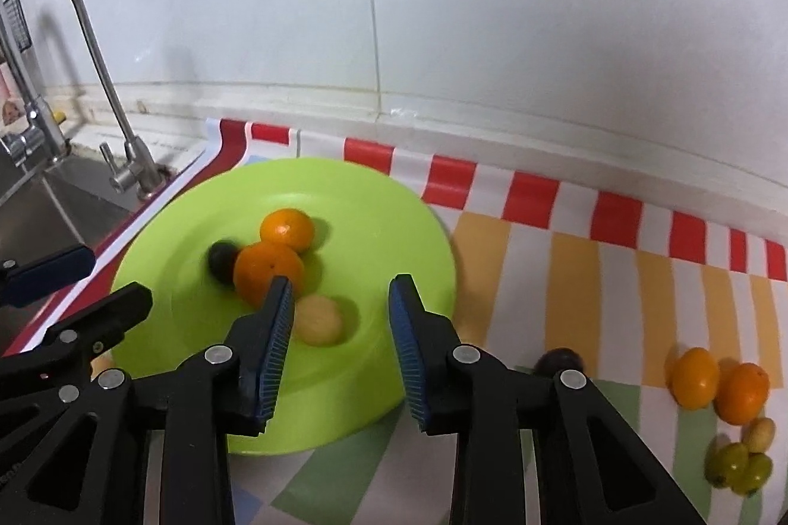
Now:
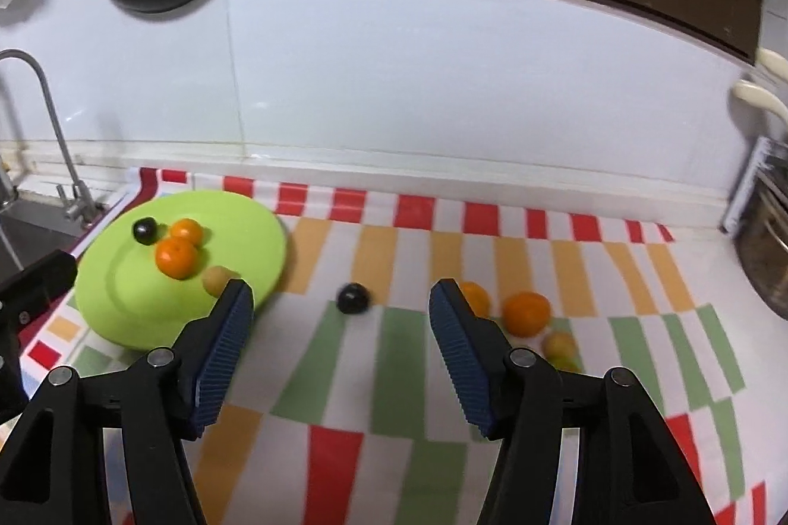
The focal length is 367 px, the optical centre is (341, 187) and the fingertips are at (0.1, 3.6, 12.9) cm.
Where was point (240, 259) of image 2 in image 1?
[374, 276]
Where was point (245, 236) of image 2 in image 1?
[380, 237]
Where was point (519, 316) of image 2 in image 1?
[737, 397]
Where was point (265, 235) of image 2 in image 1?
[413, 237]
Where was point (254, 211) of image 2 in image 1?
[393, 196]
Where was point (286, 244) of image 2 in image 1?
[451, 256]
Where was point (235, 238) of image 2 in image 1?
[365, 239]
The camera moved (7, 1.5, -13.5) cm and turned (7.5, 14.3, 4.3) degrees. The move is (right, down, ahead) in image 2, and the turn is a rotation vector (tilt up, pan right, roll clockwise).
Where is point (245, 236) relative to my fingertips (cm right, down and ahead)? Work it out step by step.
Match in image 1: (380, 237)
Lens distortion: small
Corrected for the turn = (380, 237) rotated by (-7.5, -14.3, -4.3) degrees = (293, 288)
Parallax in y = 288 − 236 = 52 px
Pixels from centre = 288 − 187 = 101 px
Depth = (focal length × move down − pixels from centre × move ahead) ÷ parallax = (367 × 1.5 − 101 × (-13.5)) ÷ 52 = (550.5 − (-1363.5)) ÷ 52 = 1914 ÷ 52 = 36.8 cm
Right of the camera ≈ -10.0 cm
Down from the camera ≈ 5.1 cm
Offset = (right, down, depth) − fingertips = (-10.0, 5.1, 36.8) − (0.1, 3.6, 12.9) = (-10.1, 1.5, 23.9) cm
Would the fingertips close on that exact spot? no
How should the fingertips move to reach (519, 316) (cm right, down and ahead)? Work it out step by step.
Match in image 1: (737, 397)
Lens distortion: too large to triangulate
Depth by eye ≈ 24.9 cm
Right of the camera ≈ 13.8 cm
Down from the camera ≈ 10.1 cm
Offset = (right, down, depth) − fingertips = (13.8, 10.1, 24.9) − (0.1, 3.6, 12.9) = (13.7, 6.5, 12.0) cm
Would the fingertips close on that exact spot? no
